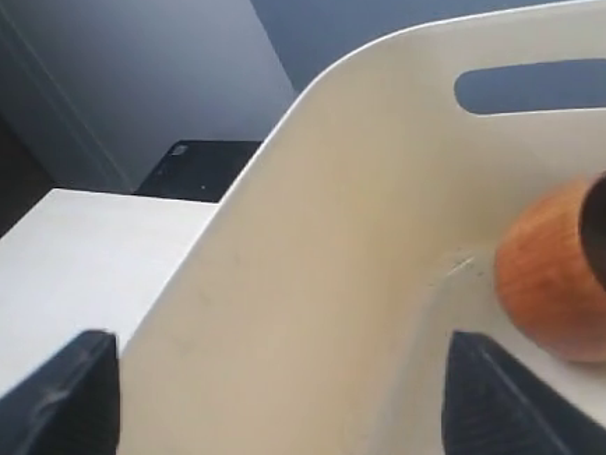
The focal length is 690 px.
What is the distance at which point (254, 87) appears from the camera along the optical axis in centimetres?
101.7

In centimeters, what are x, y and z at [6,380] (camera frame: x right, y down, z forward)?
(-20.9, 10.7, 48.9)

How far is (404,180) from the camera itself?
358 mm

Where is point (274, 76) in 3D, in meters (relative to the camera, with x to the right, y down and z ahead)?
(-0.041, -0.216, 0.969)

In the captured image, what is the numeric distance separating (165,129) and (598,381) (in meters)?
1.059

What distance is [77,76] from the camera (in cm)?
129.3

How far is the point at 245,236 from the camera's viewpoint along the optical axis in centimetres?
27.7

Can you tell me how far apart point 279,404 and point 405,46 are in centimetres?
17.1

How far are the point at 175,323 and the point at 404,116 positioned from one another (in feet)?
0.529

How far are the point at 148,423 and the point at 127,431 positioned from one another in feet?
0.038

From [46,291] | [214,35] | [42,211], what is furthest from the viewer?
[214,35]

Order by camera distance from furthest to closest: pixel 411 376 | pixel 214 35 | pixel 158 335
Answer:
pixel 214 35
pixel 411 376
pixel 158 335

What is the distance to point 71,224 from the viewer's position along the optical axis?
62.0cm

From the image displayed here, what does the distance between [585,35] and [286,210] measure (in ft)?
0.468

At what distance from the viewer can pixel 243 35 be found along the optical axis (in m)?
0.942

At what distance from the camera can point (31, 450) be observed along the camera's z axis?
0.082 metres

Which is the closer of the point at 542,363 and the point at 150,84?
the point at 542,363

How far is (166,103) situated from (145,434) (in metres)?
1.027

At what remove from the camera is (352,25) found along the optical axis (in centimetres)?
78.5

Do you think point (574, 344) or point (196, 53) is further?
point (196, 53)

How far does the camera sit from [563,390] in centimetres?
31.5

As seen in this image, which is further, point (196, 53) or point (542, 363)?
point (196, 53)

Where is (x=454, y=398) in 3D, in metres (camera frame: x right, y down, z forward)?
(0.025, 0.028, 0.115)
